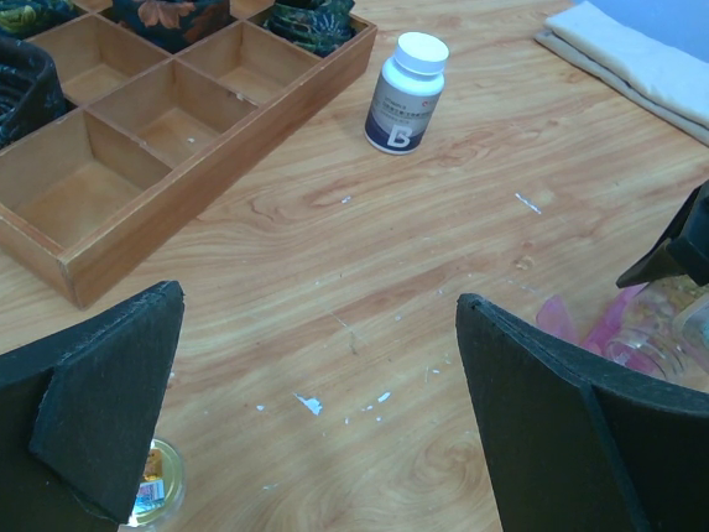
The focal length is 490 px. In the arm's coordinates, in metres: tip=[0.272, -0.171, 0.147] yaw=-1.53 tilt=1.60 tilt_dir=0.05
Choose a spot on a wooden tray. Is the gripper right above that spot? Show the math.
Wooden tray: at (160, 130)
Where the gripper would land: (279, 445)
Gap right in the picture ≈ -0.112 m
Gap up in the picture ≈ 0.222 m
Picture right, in the arm's axes = (cos(yaw), sin(yaw)) = (cos(-1.53), sin(-1.53)) = (0.041, -0.999)
Picture up, in the arm's axes = (-sin(yaw), cos(yaw)) = (0.999, 0.041)
Move = gap right × picture right + gap up × picture up = -0.112 × (0.041, -0.999) + 0.222 × (0.999, 0.041) = (0.217, 0.121) m
Goal = tip + move = (0.272, -0.171) + (0.217, 0.121) = (0.489, -0.050) m
Distance to move = √(0.217² + 0.121²) = 0.248 m
Lined up (within 0.02 m)? 0.248 ≥ 0.02, so no
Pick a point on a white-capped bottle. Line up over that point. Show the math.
White-capped bottle: at (410, 85)
Where the gripper would land: (279, 445)
Gap right in the picture ≈ 0.071 m
Gap up in the picture ≈ 0.240 m
Picture right, in the arm's axes = (cos(yaw), sin(yaw)) = (cos(-1.53), sin(-1.53)) = (0.041, -0.999)
Picture up, in the arm's axes = (-sin(yaw), cos(yaw)) = (0.999, 0.041)
Move = gap right × picture right + gap up × picture up = 0.071 × (0.041, -0.999) + 0.240 × (0.999, 0.041) = (0.243, -0.061) m
Goal = tip + move = (0.272, -0.171) + (0.243, -0.061) = (0.515, -0.232) m
Distance to move = √(0.243² + (-0.061)²) = 0.251 m
Lined up already (within 0.02 m)? 0.251 ≥ 0.02, so no
